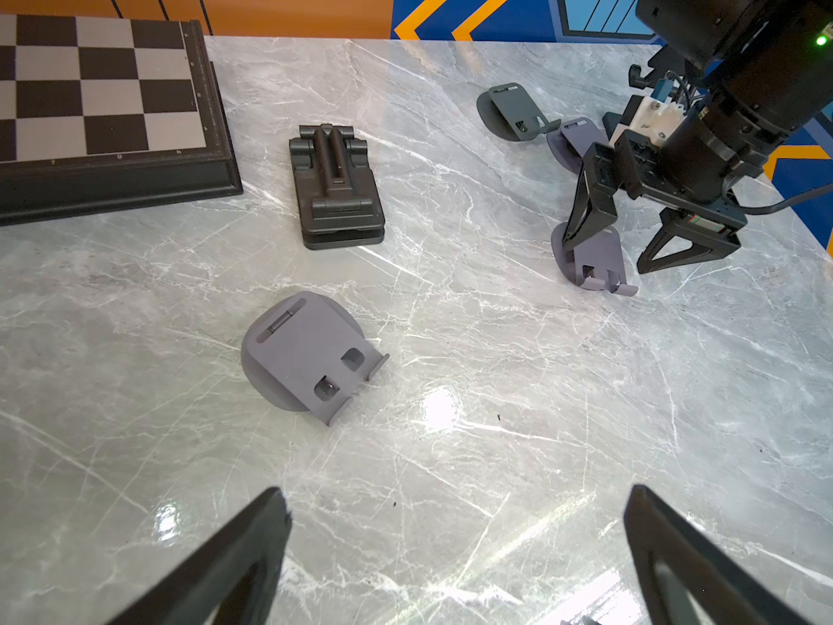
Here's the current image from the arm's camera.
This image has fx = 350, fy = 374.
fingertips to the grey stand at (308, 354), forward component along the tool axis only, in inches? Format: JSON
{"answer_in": 5.5}

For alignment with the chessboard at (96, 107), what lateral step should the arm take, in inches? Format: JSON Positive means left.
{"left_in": 10.4}

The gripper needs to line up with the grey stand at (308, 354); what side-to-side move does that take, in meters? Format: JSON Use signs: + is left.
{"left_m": 0.104}

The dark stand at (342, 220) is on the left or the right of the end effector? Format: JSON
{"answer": "left"}

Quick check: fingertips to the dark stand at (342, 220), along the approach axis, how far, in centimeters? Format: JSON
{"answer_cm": 22.7}

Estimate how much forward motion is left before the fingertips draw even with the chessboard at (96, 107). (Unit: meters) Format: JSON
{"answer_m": 0.228}

